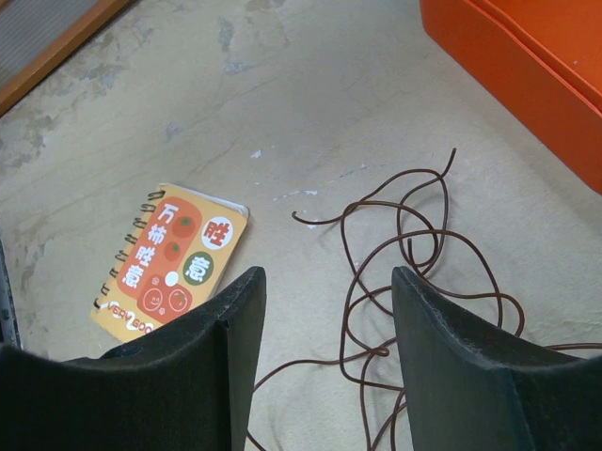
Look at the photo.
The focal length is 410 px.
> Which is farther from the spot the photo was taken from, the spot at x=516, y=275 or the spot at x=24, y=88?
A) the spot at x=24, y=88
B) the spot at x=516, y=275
A
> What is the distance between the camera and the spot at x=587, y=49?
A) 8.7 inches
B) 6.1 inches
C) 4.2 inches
A
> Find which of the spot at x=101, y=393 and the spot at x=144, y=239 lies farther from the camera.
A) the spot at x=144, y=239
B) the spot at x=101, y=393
A
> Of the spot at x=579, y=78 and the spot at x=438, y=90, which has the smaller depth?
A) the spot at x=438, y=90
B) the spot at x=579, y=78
B
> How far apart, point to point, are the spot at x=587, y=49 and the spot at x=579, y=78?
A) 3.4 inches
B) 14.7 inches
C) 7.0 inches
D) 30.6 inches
A
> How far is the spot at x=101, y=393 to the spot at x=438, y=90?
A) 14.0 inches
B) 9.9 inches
B
